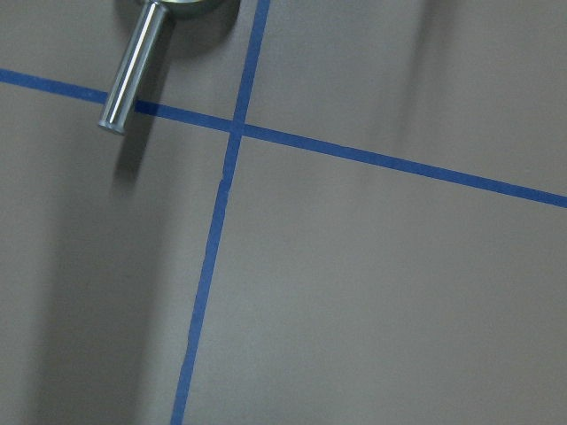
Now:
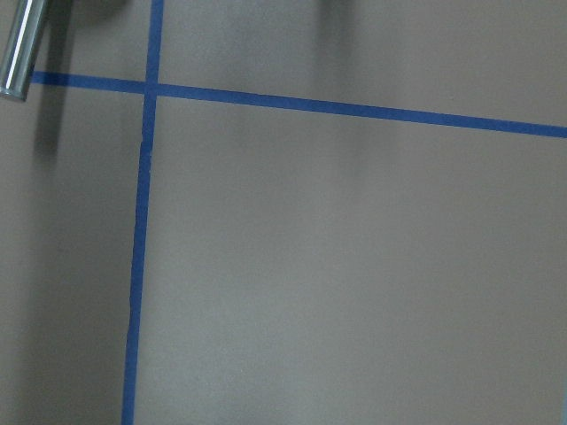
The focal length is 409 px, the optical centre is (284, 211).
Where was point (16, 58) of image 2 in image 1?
[122, 94]
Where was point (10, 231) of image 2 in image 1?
[80, 251]
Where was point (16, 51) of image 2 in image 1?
[123, 87]
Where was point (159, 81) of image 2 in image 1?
[246, 121]
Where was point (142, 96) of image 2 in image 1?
[227, 134]
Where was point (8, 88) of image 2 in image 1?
[111, 123]
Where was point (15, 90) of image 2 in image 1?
[117, 125]
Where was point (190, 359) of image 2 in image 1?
[237, 397]
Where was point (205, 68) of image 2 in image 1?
[292, 114]
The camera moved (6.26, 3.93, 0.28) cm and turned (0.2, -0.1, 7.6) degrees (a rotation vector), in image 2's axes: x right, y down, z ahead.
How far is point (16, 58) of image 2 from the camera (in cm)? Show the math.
Match in image 1: (122, 94)
Lens distortion: small
Without the rotation = (122, 94) rotated by (-0.2, 0.1, -7.6) degrees = (109, 118)
Parallax in x = 109 - 16 = 93 px
Pixels from centre = 109 - 284 = -175 px
Depth = (focal length * move right - pixels from centre * move ahead) / parallax = (409 * 6.26 - (-175) * 0.28) / 93 = (2560.34 - (-49)) / 93 = 2609.34 / 93 = 28.1 cm
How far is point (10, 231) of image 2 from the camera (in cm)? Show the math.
Match in image 1: (80, 251)
Lens distortion: small
Without the rotation = (80, 251) rotated by (-0.2, 0.1, -7.6) degrees = (88, 279)
Parallax in x = 88 - 10 = 78 px
Pixels from centre = 88 - 284 = -196 px
Depth = (focal length * move right - pixels from centre * move ahead) / parallax = (409 * 6.26 - (-196) * 0.28) / 78 = (2560.34 - (-54.88)) / 78 = 2615.22 / 78 = 33.5 cm
